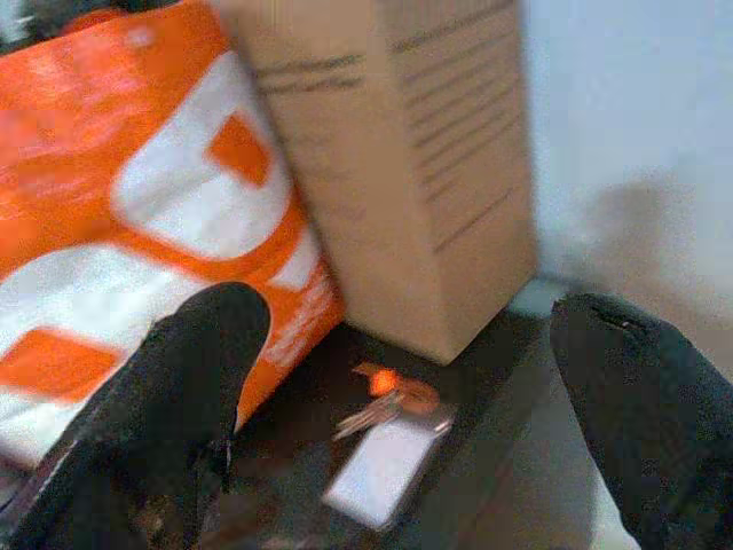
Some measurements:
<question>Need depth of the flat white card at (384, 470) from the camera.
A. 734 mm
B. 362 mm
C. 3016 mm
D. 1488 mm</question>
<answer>B</answer>
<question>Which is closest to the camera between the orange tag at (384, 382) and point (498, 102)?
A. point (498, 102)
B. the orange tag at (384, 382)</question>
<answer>A</answer>
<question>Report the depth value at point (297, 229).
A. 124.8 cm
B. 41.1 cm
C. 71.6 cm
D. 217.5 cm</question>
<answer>B</answer>
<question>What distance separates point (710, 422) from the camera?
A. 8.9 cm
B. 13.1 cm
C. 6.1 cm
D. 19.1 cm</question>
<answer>C</answer>
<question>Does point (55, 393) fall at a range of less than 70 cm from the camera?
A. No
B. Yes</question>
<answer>B</answer>
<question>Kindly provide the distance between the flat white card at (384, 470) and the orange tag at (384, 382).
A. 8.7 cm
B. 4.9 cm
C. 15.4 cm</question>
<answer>A</answer>
